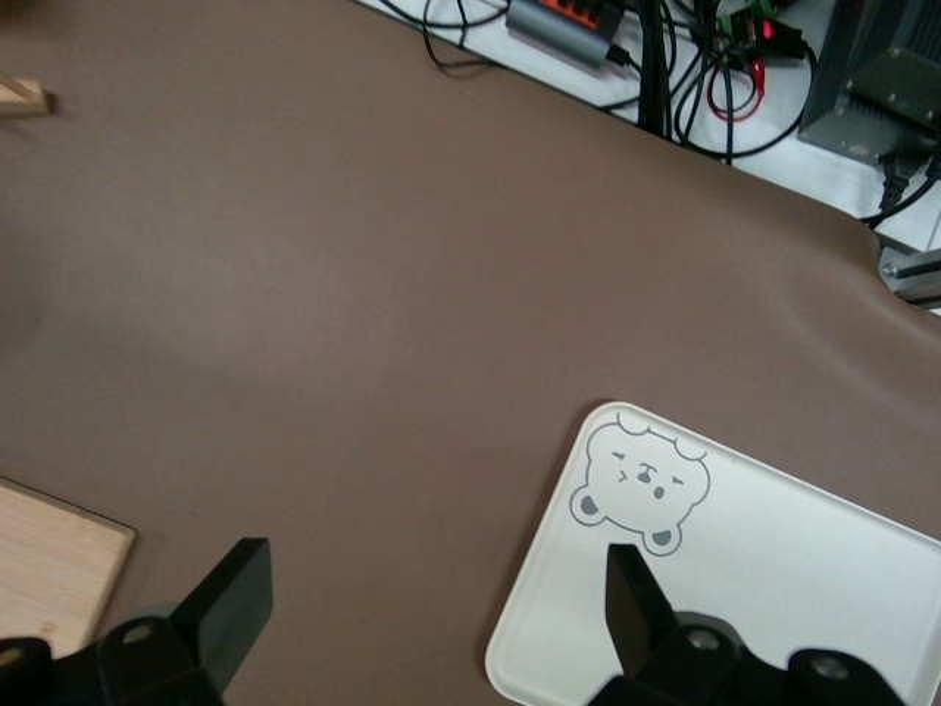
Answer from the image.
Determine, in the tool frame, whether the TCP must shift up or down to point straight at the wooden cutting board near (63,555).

down

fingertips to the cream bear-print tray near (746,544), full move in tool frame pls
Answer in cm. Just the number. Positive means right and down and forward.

(24.6, 12.8, 32.0)

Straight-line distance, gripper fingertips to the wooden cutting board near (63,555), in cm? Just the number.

43.5

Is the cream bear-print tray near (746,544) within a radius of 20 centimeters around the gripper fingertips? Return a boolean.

False

